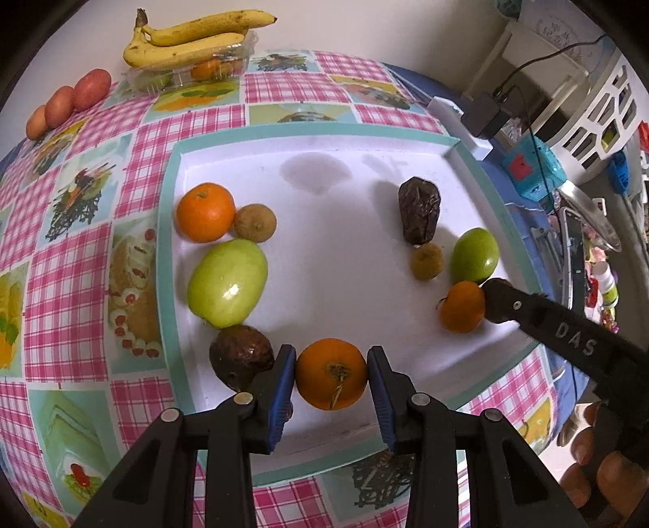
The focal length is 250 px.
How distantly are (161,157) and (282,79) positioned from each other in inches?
7.53

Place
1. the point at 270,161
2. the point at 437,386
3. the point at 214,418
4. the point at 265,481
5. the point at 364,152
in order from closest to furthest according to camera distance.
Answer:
the point at 214,418 → the point at 265,481 → the point at 437,386 → the point at 270,161 → the point at 364,152

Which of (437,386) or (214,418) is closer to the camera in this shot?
(214,418)

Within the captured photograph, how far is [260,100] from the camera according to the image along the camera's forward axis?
20.4cm

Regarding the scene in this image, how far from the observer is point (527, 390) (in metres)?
0.166

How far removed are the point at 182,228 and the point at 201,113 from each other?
157 mm

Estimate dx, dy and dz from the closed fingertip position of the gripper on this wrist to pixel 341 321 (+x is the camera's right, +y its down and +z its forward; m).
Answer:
(0.008, -0.013, 0.020)

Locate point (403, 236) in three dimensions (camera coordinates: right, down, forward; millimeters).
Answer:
(56, -37, 178)

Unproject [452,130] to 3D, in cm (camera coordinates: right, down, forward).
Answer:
(17.2, -21.6, 26.7)

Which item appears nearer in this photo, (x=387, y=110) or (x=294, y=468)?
(x=294, y=468)

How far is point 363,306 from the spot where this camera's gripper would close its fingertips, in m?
0.041

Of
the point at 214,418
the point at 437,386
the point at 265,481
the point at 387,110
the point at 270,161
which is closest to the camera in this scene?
the point at 214,418

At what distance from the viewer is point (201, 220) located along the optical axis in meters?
0.125

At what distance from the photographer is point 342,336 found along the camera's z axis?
148 millimetres

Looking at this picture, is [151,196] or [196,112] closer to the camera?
[151,196]

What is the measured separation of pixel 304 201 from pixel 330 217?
0.074 ft

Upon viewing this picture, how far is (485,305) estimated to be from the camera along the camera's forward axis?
14.5 cm

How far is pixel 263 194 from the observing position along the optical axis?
17.0 cm

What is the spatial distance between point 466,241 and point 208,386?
198mm

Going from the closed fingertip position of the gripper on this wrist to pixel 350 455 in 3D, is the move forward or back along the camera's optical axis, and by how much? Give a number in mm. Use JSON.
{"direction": "back", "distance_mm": 26}

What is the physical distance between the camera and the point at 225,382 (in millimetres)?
106

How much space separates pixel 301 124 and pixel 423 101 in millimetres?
279

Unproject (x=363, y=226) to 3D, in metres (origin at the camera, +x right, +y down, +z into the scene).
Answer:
(0.026, -0.043, 0.178)

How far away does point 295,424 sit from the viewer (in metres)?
0.125

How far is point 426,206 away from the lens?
166 millimetres

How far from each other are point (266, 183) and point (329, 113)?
122mm

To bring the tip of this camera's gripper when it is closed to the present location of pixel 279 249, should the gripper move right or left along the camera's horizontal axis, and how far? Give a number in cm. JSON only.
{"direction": "left", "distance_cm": 3.2}
